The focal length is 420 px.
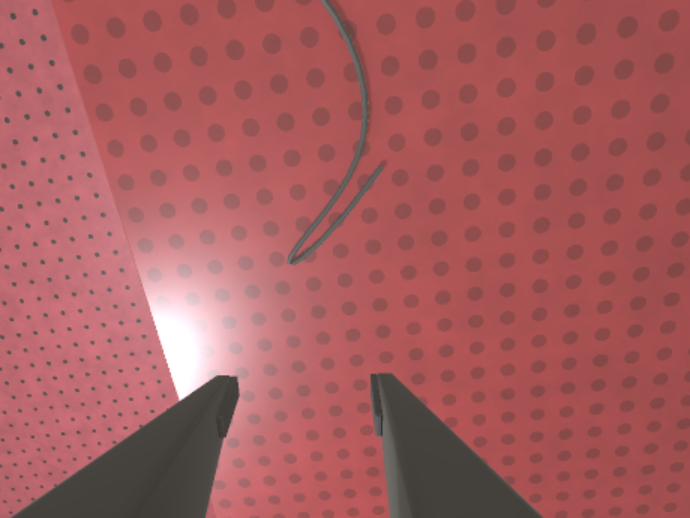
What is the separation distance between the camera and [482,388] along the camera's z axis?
442 millimetres

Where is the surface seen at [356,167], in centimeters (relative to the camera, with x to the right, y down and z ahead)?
(0.9, -7.8, 35.8)

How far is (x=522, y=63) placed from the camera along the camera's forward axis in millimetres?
330

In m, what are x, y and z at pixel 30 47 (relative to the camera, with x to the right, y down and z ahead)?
(-0.798, -0.537, 1.017)

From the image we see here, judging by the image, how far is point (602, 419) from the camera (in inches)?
18.04

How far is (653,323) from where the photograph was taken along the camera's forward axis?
0.417 metres

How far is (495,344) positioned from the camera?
0.424m

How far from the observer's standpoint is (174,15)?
312 mm

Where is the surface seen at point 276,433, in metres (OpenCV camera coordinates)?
(-0.075, 0.188, 0.462)

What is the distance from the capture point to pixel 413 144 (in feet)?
1.154

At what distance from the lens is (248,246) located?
1.255 feet

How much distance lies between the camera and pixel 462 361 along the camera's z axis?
0.430 m

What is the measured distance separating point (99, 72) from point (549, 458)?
57.5cm
